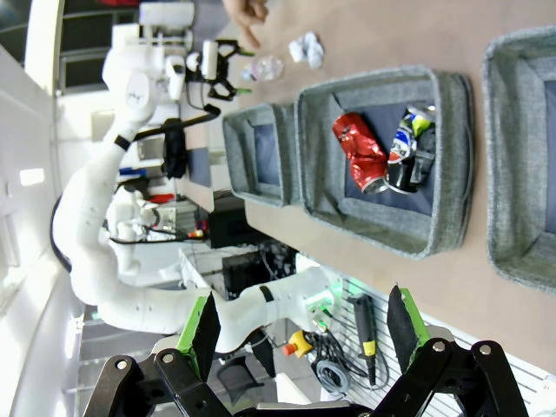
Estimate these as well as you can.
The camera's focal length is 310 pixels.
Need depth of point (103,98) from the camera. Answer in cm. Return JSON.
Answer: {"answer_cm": 506.8}
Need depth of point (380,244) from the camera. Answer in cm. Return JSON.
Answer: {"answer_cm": 39.4}
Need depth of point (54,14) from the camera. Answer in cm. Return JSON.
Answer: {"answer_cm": 371.6}
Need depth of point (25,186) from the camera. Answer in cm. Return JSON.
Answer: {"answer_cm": 317.2}
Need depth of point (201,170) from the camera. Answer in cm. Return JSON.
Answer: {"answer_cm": 193.7}
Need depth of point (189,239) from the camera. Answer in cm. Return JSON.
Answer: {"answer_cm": 188.6}
